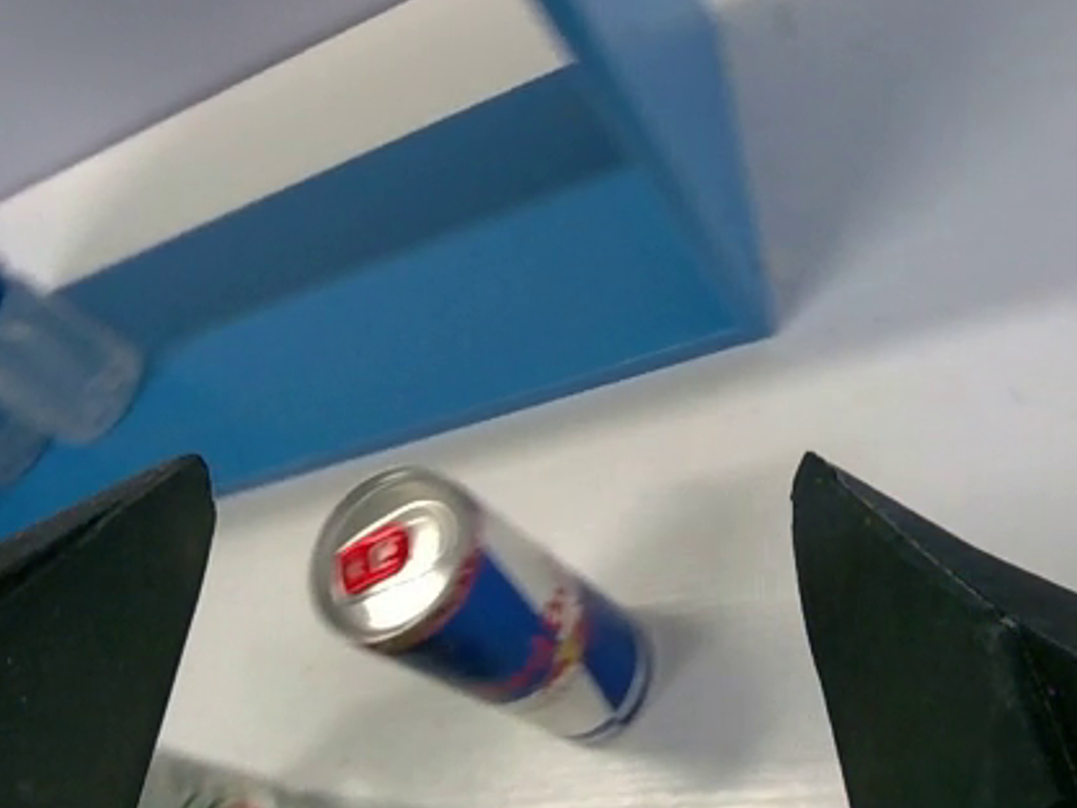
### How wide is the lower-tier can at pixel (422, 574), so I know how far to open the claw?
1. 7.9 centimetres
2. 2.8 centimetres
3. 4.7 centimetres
3

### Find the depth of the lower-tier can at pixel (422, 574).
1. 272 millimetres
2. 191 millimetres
1

